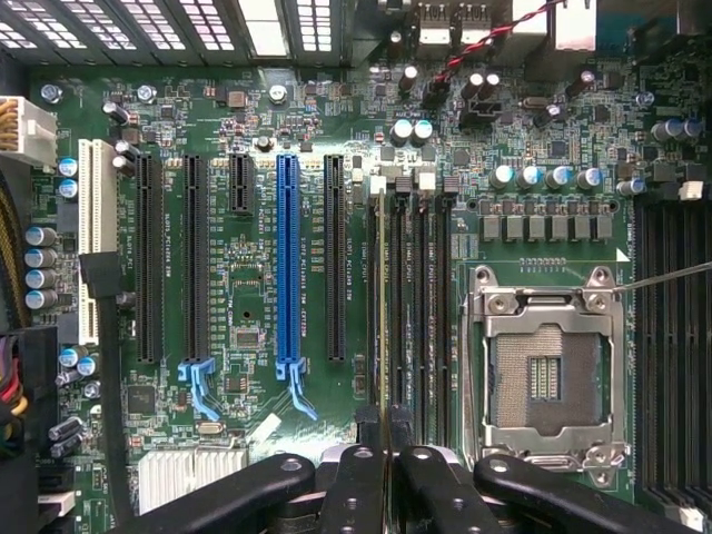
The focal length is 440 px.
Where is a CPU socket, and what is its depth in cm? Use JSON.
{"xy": [552, 339], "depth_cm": 19.9}
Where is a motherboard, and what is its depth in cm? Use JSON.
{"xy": [339, 245], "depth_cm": 19.6}
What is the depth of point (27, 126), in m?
0.17
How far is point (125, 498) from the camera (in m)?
0.19
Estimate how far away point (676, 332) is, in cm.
20.1
